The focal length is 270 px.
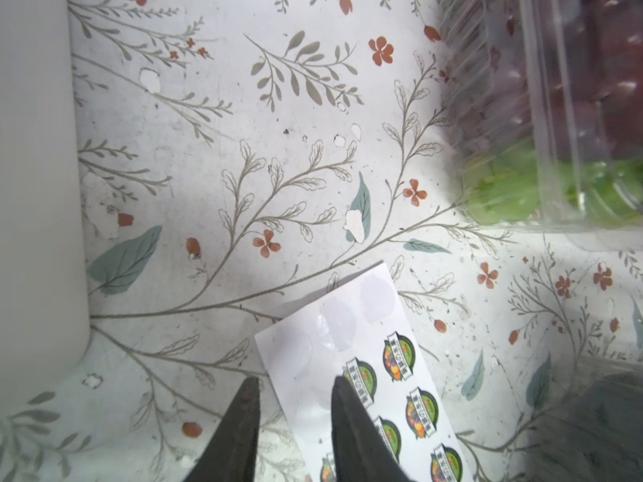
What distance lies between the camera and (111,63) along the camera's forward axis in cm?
11.4

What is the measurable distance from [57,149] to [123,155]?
2.4cm

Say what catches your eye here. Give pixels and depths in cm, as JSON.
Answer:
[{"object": "white sticker sheet", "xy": [351, 334], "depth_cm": 13.2}]

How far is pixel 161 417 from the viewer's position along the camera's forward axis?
0.349ft

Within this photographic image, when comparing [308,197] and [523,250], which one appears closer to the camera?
[308,197]

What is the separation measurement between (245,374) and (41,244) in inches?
3.71

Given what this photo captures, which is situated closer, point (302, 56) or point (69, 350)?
point (69, 350)

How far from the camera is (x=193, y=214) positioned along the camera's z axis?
0.118m

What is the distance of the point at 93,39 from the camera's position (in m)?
0.113

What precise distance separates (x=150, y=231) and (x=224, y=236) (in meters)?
0.031

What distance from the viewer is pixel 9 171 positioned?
0.085m

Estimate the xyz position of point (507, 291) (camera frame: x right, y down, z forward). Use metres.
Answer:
(0.105, 0.027, 0.162)

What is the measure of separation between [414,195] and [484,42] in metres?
0.072

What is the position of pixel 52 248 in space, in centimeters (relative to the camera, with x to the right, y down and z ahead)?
(-10.8, 0.3, 10.0)

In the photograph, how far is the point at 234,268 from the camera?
0.121 metres

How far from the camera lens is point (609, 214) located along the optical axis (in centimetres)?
11.5

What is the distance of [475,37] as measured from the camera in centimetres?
13.8

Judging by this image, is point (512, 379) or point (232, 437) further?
point (512, 379)
